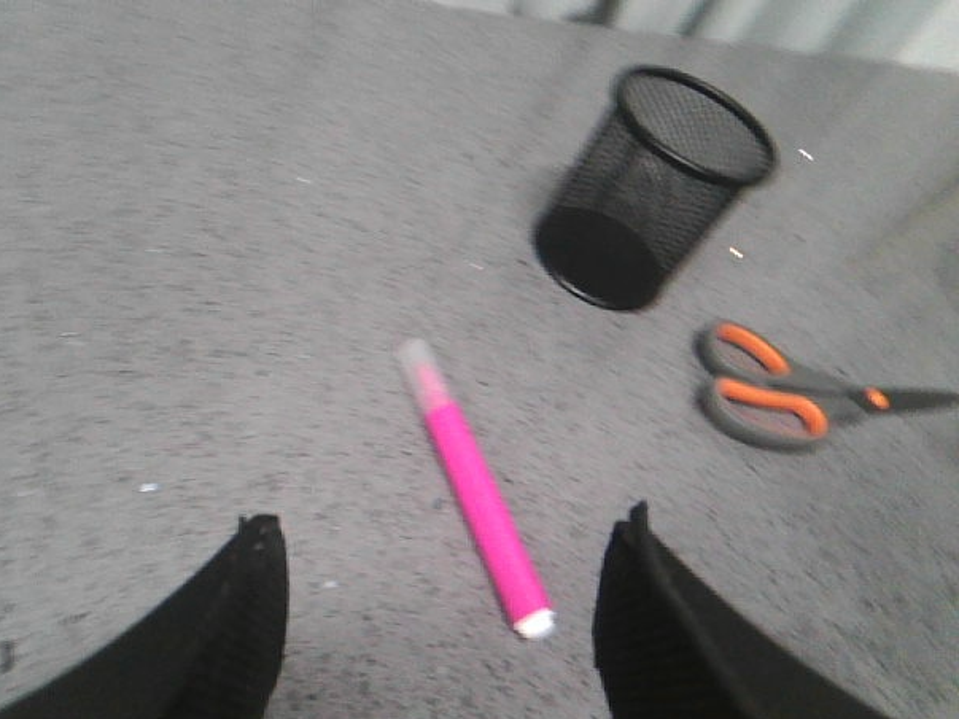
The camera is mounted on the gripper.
1. What's the remaining forward stroke to the scissors?
259 mm
2. Sideways distance, fingertips to the scissors?
Right by 163 mm
